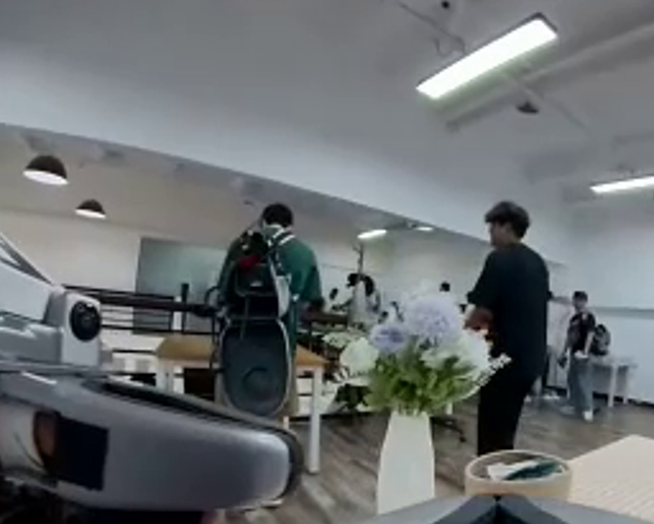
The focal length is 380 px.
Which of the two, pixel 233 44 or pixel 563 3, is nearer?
pixel 563 3

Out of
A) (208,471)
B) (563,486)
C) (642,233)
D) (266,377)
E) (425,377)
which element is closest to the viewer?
(208,471)

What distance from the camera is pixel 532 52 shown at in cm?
297.9

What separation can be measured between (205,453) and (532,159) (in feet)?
18.277

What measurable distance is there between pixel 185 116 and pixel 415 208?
7.802 ft

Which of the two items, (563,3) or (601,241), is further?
(601,241)

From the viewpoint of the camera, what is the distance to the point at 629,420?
10.950ft

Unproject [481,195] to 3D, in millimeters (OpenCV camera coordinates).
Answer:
(1847, -865, 4541)

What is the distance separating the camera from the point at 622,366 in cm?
420.1

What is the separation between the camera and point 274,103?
3.700 meters

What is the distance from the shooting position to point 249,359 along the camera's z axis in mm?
1941

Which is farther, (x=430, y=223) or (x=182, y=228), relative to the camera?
(x=182, y=228)

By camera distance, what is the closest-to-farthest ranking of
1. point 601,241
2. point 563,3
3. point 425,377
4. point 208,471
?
point 208,471
point 425,377
point 563,3
point 601,241

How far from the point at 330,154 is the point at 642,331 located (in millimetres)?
4626

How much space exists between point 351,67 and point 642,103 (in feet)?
9.894

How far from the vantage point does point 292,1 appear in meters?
3.235

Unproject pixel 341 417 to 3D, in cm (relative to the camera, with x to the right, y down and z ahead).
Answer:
(7.1, 154.2, 382.1)

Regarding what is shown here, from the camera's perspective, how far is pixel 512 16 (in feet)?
8.755

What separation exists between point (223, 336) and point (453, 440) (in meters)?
2.253

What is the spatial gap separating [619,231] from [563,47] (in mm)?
3274

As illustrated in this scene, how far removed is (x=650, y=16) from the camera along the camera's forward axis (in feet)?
6.616

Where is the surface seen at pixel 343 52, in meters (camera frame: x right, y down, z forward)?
(0.044, -2.051, 3.763)

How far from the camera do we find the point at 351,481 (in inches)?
91.39
